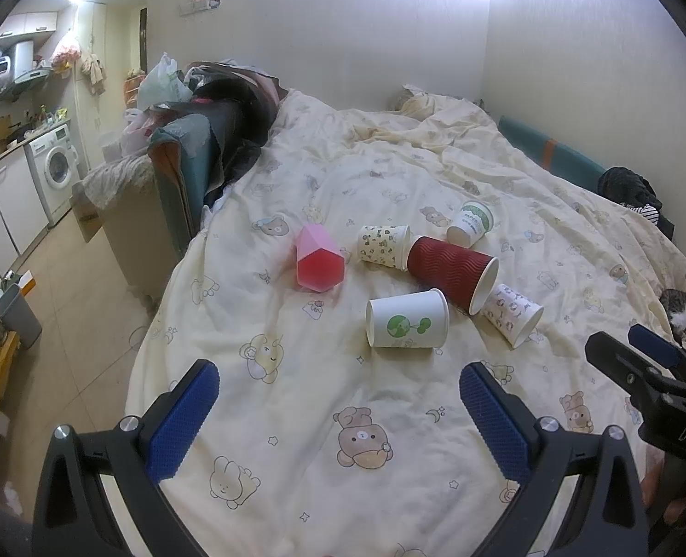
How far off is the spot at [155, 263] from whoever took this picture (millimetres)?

743 mm

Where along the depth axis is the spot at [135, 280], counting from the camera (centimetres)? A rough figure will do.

80 cm

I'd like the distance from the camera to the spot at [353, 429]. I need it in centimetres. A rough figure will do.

24 cm

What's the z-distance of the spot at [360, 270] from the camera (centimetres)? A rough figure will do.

42 cm

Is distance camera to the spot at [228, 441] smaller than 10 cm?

no

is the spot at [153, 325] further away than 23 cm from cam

yes

